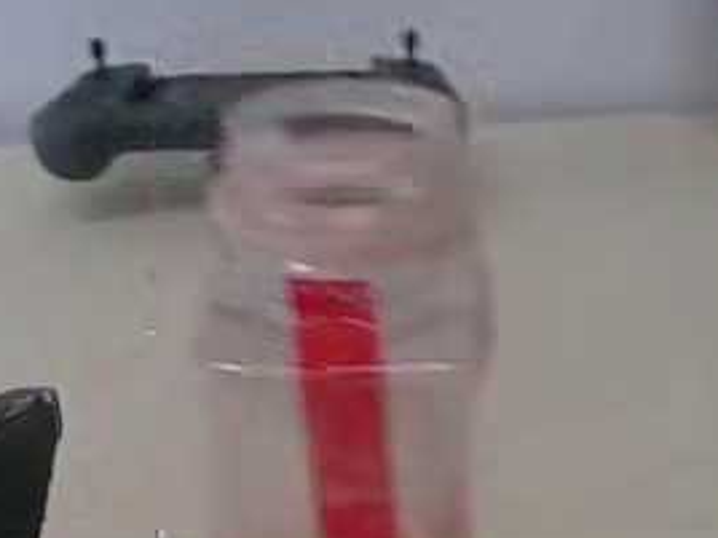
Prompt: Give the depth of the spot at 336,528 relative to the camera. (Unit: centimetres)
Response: The camera is 15 cm from the spot at 336,528.

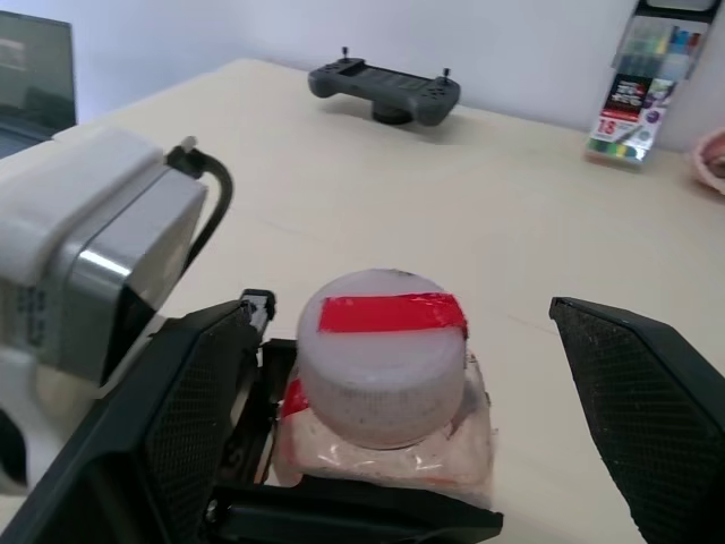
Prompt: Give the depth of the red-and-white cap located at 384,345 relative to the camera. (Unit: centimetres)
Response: The camera is 9 cm from the red-and-white cap located at 384,345.

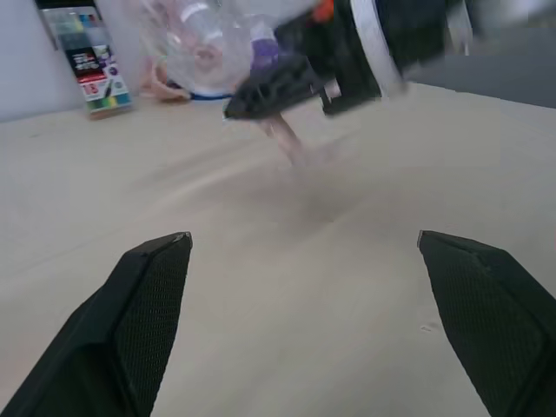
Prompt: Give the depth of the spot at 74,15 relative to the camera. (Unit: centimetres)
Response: The camera is 49 cm from the spot at 74,15.

